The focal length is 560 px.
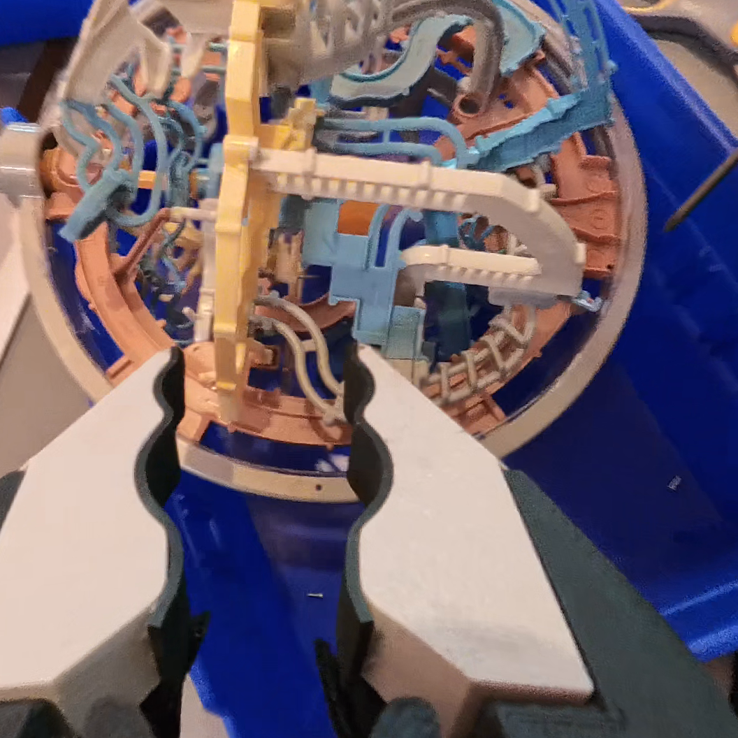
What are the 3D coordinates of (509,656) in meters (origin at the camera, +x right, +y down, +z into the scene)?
(0.015, 0.033, 0.067)

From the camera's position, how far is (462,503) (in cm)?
8.9

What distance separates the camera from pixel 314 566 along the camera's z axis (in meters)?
0.252

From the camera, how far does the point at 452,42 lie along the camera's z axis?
8.47 inches

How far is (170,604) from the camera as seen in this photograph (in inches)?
2.56

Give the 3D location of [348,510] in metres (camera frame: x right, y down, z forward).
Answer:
(-0.013, 0.066, 0.259)

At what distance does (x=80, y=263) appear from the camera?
0.563 feet

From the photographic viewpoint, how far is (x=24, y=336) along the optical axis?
297 mm

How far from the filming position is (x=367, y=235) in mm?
154

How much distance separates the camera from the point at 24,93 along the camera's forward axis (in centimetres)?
35.4

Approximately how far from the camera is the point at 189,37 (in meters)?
0.146
